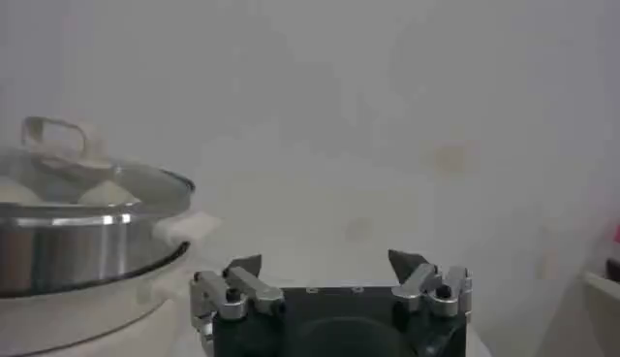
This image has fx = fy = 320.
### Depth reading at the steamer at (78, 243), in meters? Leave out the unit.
0.26

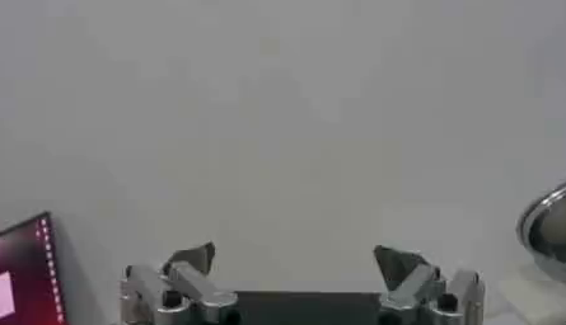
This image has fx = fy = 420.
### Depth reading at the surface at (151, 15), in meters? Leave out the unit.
0.69

